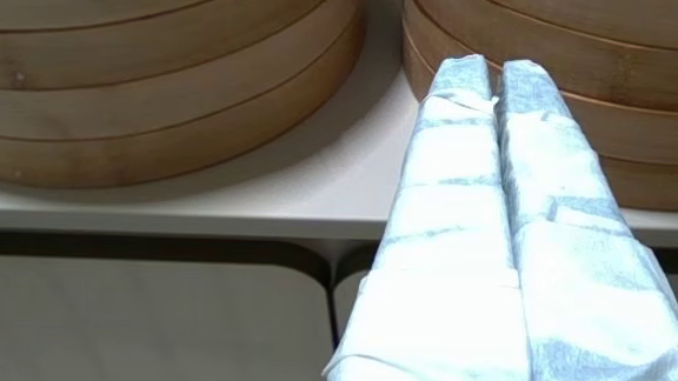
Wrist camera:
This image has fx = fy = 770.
Query: Need the closer of the spot at (21, 45) and the spot at (327, 71) to the camera.
[a] the spot at (327, 71)
[b] the spot at (21, 45)
Result: b
Query: The spot at (138, 200) vs the spot at (42, 311): is the first one farther from the camera?
[a] No
[b] Yes
Result: a
Query: In this picture, how far from the camera is the spot at (188, 78)?
[a] 355 millimetres
[b] 163 millimetres
Result: a
Query: Estimate the camera's range to the spot at (191, 340).
[a] 724 millimetres
[b] 453 millimetres
[c] 284 millimetres
Result: b
Query: Give the depth of the spot at (226, 287) relative to the camera.
[a] 410 millimetres
[b] 190 millimetres
Result: a
Query: What's the 3D distance the spot at (226, 287) to the spot at (21, 45)?
[a] 300 millimetres
[b] 577 millimetres
[c] 1110 millimetres
[d] 156 millimetres
Result: d
